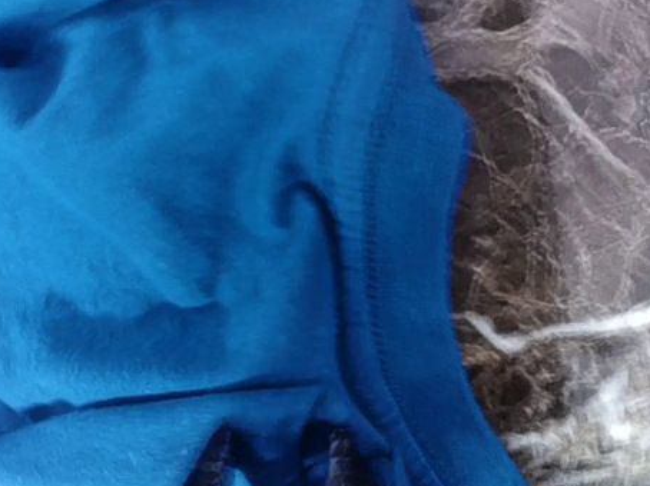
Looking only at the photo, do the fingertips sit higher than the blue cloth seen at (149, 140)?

No

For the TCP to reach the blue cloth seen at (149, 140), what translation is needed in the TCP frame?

Left by 26 mm, up by 56 mm, forward by 30 mm

